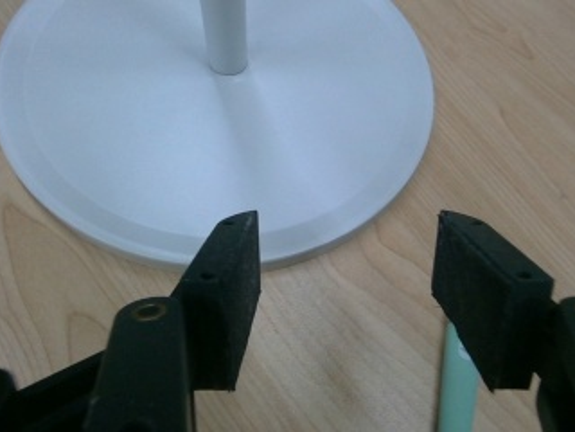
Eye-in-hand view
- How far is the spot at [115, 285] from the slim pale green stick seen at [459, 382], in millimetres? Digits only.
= 139
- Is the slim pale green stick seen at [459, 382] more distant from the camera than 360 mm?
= No.
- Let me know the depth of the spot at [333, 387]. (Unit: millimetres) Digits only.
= 147
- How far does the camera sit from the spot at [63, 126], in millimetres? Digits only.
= 174
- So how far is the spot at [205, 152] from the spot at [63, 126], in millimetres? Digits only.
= 61
